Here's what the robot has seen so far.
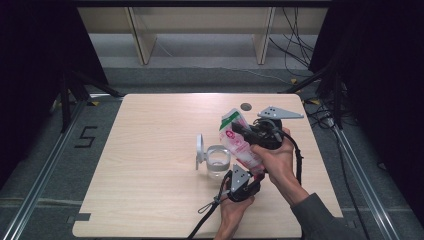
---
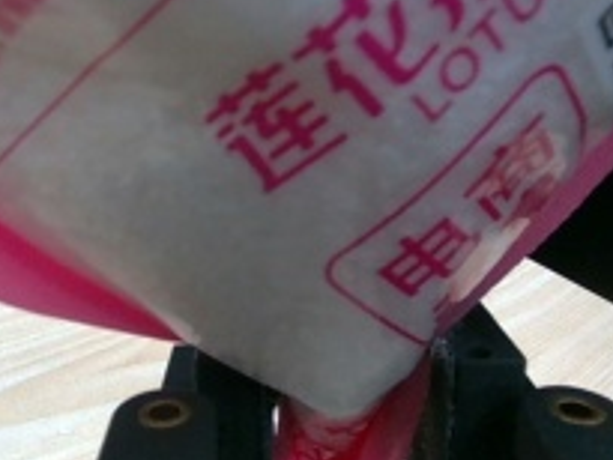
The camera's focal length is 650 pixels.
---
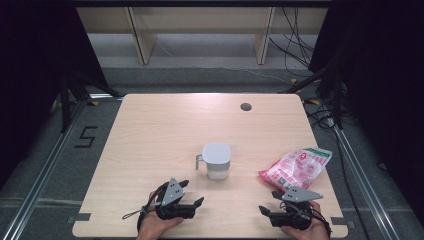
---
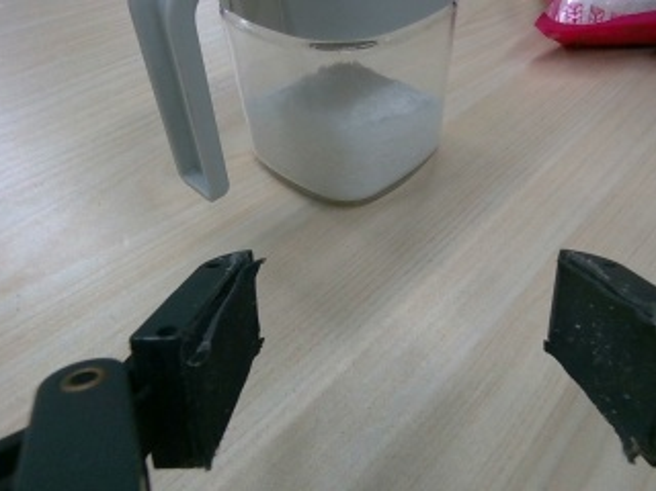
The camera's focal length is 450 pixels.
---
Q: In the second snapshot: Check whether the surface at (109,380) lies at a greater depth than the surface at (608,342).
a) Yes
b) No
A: b)
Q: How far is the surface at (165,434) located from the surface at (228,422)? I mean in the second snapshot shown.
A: 1.0 centimeters.
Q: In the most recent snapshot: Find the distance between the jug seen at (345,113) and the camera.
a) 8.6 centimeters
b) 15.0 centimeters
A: b)
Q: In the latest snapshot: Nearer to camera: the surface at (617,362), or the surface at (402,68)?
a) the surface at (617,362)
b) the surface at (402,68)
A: a)
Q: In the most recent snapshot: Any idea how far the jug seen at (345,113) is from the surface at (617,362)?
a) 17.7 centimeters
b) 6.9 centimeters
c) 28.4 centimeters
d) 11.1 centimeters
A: d)
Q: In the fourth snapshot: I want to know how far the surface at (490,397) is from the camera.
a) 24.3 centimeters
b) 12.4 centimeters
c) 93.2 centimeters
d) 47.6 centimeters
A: b)
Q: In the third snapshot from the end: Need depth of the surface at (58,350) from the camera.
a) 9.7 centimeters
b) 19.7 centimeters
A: b)
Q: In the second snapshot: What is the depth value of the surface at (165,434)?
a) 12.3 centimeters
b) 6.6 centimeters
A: b)
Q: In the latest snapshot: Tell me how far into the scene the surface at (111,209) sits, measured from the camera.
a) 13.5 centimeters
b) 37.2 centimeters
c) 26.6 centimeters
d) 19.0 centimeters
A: d)
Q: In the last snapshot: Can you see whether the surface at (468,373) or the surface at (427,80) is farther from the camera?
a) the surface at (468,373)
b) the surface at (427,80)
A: b)
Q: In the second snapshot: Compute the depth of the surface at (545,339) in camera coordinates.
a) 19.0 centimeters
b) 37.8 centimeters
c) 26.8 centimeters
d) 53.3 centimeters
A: c)
